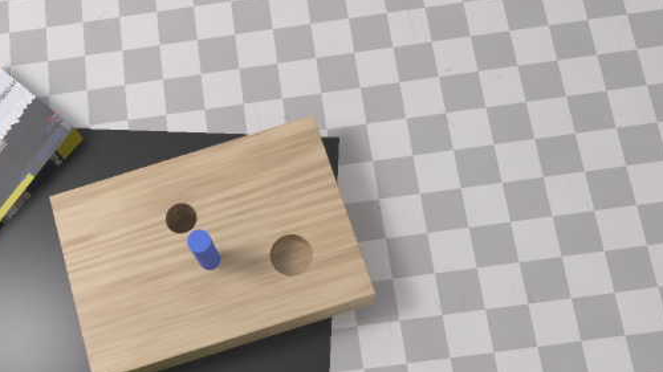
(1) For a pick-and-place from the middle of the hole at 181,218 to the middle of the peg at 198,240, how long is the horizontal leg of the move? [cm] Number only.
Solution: 3
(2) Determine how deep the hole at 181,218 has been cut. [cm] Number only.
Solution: 3
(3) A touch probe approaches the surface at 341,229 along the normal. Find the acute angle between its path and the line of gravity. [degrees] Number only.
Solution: 0
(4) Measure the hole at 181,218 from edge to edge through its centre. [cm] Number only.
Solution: 2
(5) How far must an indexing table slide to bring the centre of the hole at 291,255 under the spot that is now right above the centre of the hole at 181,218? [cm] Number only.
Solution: 8
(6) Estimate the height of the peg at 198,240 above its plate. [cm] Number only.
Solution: 5
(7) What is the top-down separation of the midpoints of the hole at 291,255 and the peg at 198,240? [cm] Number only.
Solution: 5
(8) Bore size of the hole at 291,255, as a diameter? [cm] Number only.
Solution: 3
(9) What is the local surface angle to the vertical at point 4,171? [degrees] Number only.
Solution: 81
